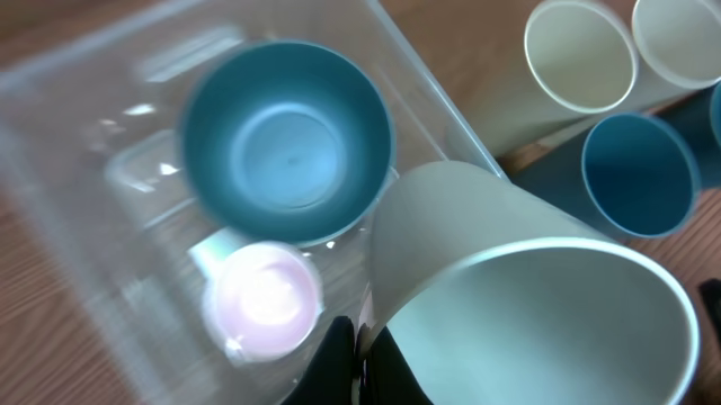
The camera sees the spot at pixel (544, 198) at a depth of two hundred ninety-one millimetres.
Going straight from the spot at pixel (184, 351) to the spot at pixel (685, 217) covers four hundred sixteen millimetres.
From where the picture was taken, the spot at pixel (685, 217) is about two hundred fifty-one millimetres away.
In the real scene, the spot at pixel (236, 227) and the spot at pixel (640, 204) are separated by three hundred twenty millimetres, point to point.
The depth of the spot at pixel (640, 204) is two hundred ninety-one millimetres.
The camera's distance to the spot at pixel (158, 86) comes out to two hundred ninety-one millimetres.
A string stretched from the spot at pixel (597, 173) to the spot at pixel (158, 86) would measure three hundred eighty millimetres.
